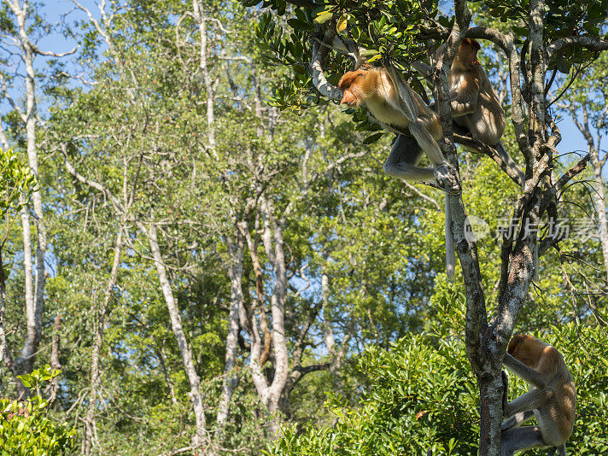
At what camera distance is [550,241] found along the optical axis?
18.1 feet

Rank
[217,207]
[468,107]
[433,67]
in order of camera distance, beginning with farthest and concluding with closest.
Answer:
[217,207] > [468,107] > [433,67]

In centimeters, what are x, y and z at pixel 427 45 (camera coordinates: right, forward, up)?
(60, 597, 88)

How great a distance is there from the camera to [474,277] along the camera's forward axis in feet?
16.3

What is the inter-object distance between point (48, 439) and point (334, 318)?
18504mm

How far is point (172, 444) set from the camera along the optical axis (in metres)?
20.8

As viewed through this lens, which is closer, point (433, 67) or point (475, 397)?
point (433, 67)

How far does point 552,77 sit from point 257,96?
2430 centimetres

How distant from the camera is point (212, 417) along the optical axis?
1139 inches

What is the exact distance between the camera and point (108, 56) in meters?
22.3

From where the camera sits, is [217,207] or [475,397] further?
[217,207]

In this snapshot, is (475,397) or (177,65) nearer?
(475,397)

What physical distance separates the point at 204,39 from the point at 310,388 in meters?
13.3

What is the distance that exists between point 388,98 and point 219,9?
953 inches

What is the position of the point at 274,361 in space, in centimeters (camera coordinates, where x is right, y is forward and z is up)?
(-73, 3063, -331)

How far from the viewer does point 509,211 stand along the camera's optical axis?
2000 cm

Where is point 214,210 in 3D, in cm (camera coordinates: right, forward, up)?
(-155, 2151, 30)

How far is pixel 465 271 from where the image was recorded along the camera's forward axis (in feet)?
16.2

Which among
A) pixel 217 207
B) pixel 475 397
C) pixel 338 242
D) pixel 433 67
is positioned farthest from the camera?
pixel 338 242

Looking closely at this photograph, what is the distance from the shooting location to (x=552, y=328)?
1080 cm

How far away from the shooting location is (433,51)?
606 centimetres

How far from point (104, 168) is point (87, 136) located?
186 centimetres

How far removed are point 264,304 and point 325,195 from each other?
3.09 m
